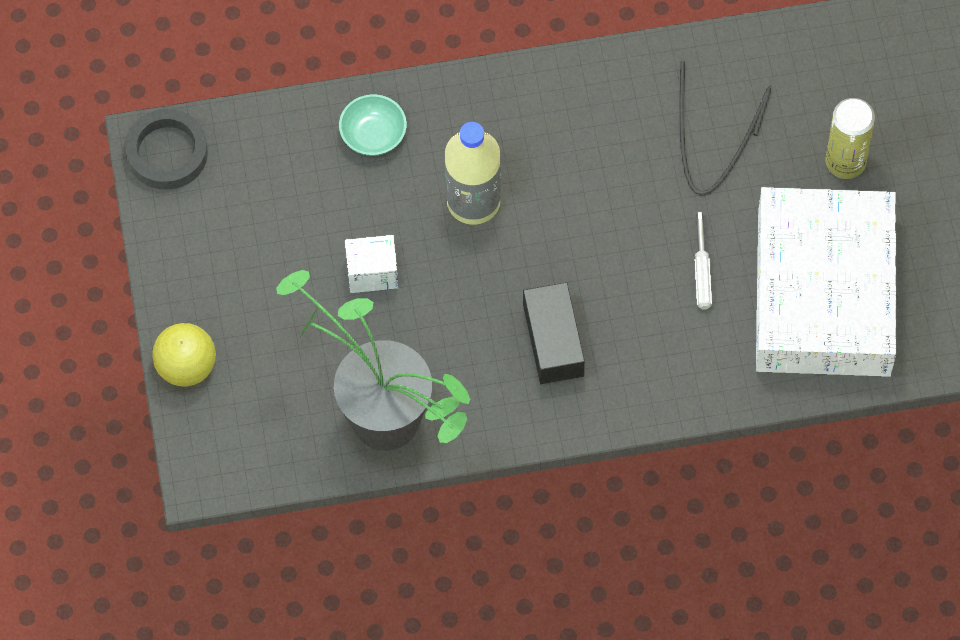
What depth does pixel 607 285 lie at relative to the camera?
4839 mm

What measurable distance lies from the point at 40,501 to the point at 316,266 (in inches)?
32.66

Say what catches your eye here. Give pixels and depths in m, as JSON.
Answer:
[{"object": "can", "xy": [850, 138], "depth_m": 4.786}]

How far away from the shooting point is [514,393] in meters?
4.780

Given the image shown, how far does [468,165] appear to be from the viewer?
474.0 centimetres

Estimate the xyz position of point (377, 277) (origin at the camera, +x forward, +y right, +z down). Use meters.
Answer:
(4.802, -0.130, -0.054)

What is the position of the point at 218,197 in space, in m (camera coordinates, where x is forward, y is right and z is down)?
(4.894, -0.338, -0.158)

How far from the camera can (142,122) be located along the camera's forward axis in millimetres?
4912

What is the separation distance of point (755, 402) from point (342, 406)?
52.9 cm

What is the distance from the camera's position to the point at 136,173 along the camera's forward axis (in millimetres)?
4892

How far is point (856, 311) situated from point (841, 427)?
79.4 cm

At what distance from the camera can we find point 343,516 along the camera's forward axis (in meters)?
5.469

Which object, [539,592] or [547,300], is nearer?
[547,300]

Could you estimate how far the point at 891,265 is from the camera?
4.768m

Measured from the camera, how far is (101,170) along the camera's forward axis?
5698mm

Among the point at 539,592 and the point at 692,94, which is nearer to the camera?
the point at 692,94

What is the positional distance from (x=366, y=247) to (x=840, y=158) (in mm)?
617
